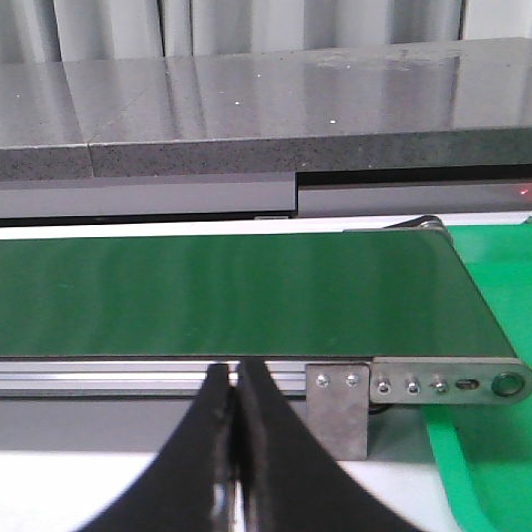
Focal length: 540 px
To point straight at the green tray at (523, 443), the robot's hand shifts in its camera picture down.
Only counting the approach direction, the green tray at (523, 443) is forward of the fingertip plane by 0.160 metres.
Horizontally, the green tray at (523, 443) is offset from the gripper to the right.
